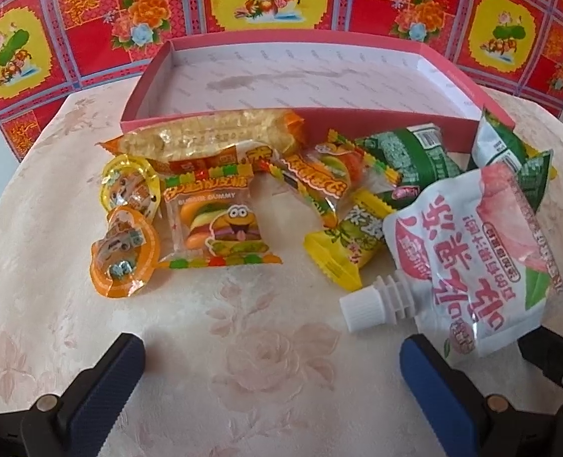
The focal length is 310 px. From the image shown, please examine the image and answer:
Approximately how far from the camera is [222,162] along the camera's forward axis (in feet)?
0.468

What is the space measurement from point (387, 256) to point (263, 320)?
0.201ft

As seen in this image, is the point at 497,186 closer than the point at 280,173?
Yes

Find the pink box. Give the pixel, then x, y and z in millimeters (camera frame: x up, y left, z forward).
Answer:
(295, 73), at (144, -13, 258)

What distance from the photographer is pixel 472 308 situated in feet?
0.302

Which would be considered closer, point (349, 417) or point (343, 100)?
point (349, 417)

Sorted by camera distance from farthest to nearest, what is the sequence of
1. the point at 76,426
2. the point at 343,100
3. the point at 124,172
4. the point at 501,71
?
1. the point at 501,71
2. the point at 343,100
3. the point at 124,172
4. the point at 76,426

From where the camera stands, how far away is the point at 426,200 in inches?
4.42

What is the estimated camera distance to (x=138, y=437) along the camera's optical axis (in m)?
0.084

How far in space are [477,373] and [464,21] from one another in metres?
0.367

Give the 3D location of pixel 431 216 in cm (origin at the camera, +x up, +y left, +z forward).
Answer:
(0.5, -5.8, 10.9)

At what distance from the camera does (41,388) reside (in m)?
0.088

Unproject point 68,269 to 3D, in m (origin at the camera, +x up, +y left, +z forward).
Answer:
(-0.019, 0.107, 0.127)

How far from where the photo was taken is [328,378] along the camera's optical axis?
10.3cm

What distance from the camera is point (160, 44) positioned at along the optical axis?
25.8 centimetres

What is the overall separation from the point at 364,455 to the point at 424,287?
67 millimetres

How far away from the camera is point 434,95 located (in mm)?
254

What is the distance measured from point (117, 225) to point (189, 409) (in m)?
0.085
